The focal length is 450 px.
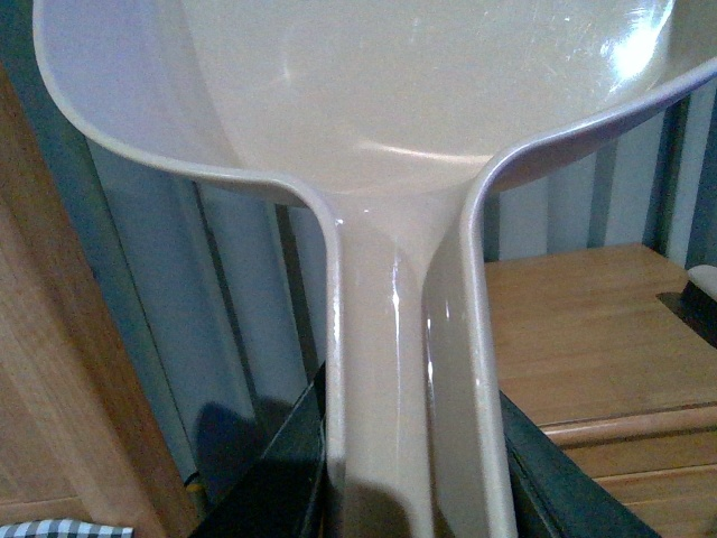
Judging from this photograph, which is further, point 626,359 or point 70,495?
point 626,359

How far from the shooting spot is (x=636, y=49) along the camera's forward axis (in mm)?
148

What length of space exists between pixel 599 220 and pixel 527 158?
0.829 metres

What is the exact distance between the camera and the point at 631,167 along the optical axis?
29.67 inches

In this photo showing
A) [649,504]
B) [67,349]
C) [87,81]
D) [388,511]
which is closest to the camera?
[388,511]

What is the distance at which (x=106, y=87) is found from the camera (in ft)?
0.492

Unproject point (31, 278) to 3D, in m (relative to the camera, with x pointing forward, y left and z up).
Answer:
(0.295, 0.217, -0.002)

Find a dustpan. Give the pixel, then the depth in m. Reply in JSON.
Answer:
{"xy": [426, 100], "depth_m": 0.164}

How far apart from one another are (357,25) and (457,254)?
13.5cm

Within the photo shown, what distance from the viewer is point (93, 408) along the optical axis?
0.341 m

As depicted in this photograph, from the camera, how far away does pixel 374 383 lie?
0.084 metres

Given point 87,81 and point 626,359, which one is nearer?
point 87,81

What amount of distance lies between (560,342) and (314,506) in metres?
0.584

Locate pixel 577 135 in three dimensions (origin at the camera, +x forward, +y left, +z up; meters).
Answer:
(0.080, -0.039, 0.025)

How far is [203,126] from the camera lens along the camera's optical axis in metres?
0.175

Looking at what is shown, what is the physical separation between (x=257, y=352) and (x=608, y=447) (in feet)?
1.952

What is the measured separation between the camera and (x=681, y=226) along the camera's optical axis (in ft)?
2.458

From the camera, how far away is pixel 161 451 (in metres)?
0.432
